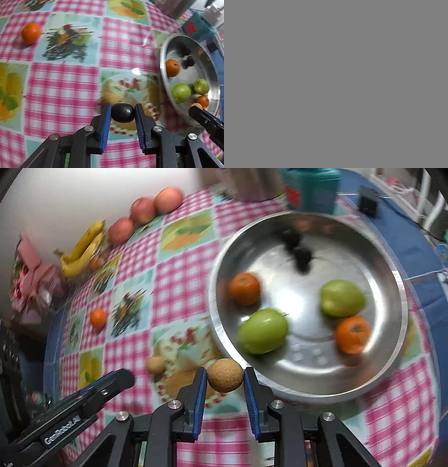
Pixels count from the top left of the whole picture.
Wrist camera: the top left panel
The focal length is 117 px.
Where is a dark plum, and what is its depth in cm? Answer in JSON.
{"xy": [122, 112], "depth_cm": 11.0}
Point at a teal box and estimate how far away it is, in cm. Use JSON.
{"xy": [198, 25], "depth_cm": 26.6}
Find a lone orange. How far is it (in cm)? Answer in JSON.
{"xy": [31, 32], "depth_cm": 14.6}
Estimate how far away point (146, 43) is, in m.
0.248
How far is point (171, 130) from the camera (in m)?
0.200
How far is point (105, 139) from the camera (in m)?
0.071
